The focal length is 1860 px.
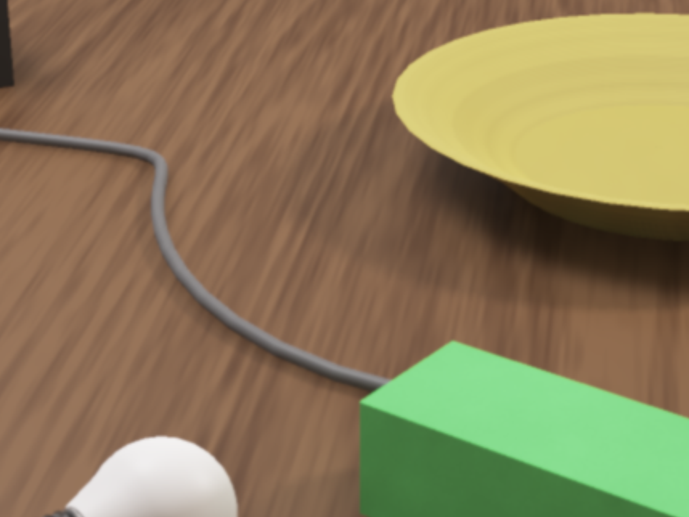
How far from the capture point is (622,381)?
41.3 centimetres

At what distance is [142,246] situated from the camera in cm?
47.9

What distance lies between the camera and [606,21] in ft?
1.917

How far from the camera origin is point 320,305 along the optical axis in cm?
44.8

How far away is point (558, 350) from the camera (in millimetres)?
426

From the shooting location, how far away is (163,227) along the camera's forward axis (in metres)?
0.482

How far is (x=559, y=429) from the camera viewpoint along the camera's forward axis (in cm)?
34.4
